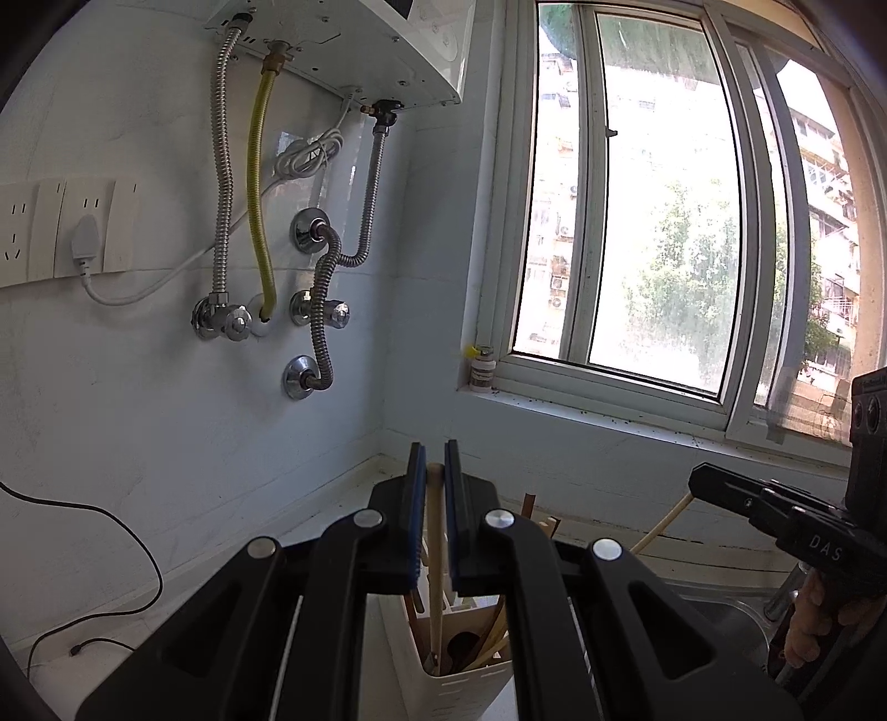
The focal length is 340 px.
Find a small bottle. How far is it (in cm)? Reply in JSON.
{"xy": [482, 364], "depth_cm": 59.4}
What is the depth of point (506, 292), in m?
0.60
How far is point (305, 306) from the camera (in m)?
0.42
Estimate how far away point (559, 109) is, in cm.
50.6
